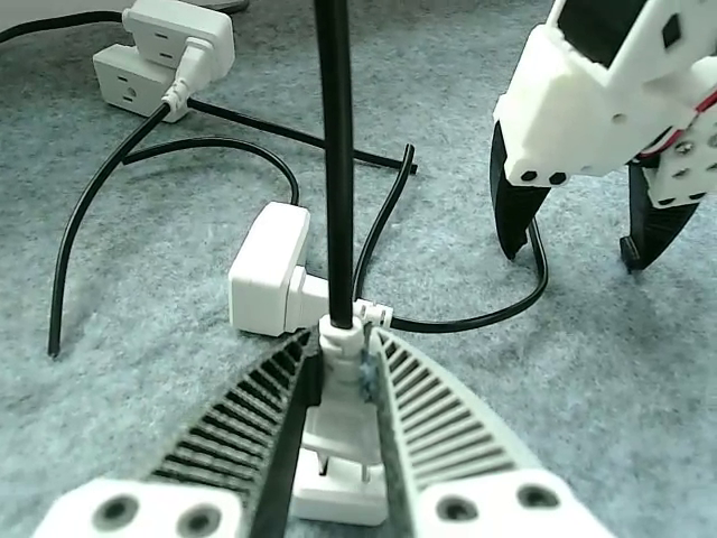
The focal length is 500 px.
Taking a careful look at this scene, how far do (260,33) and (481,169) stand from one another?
8.28 inches

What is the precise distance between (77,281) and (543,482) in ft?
0.63

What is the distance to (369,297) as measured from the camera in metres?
0.21

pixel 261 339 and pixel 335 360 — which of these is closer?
pixel 335 360

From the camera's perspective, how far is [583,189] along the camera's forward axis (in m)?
0.27

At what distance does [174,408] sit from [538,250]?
0.16 metres

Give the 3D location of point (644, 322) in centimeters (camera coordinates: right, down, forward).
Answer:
(11.9, 2.2, 21.2)

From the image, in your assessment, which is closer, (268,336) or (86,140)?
(268,336)

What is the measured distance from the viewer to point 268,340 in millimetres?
189

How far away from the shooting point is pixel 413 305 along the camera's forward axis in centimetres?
20.6

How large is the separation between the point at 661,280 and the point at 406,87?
19.6cm

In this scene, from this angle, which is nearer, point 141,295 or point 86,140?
point 141,295

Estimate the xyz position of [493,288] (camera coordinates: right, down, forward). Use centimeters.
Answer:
(5.8, 0.9, 21.6)

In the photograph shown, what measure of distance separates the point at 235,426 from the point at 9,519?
0.10 m

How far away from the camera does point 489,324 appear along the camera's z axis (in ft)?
0.63

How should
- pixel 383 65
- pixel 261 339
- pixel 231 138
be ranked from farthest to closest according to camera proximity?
pixel 383 65, pixel 231 138, pixel 261 339

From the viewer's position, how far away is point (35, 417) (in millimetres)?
162

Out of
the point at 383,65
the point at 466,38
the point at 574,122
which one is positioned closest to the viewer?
the point at 574,122

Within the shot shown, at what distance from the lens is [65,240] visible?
194 millimetres

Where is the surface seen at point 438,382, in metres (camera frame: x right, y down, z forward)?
(0.016, 0.023, 0.101)

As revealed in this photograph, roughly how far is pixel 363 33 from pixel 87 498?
0.39 m

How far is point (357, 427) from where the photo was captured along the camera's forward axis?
12.6cm

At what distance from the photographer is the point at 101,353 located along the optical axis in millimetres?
180
